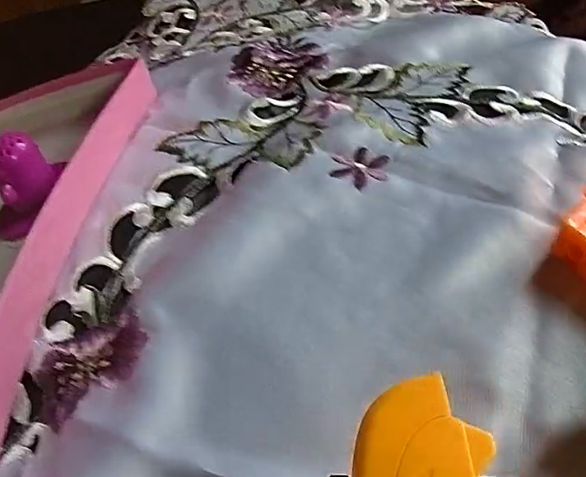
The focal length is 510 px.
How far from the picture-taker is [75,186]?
0.226m

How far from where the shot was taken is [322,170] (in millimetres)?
225

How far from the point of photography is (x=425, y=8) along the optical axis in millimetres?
353

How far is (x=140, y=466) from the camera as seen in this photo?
0.149 meters

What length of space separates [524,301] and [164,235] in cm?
15.8

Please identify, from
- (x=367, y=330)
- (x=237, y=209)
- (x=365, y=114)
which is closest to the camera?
(x=367, y=330)

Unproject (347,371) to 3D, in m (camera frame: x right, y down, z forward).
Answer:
(0.018, 0.044, 0.163)

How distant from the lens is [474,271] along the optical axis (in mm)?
183

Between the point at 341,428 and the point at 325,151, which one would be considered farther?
the point at 325,151

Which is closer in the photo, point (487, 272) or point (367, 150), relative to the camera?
point (487, 272)

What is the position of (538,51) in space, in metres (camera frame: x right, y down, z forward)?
(0.152, -0.134, 0.295)

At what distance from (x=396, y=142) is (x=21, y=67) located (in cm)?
42.1

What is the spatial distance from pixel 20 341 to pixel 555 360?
0.676 feet

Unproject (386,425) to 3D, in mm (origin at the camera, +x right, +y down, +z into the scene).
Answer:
(19, 38, 97)

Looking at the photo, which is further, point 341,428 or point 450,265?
point 450,265

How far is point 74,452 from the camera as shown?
0.510 feet

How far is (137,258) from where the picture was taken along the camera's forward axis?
224 mm

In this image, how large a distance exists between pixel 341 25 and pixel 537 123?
0.540 feet

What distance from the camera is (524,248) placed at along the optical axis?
188 millimetres

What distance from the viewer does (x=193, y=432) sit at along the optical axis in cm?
15.5

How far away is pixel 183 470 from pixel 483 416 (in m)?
0.099

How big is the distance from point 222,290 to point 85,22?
44.4 centimetres

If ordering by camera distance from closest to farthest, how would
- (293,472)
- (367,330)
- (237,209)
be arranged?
(293,472) → (367,330) → (237,209)
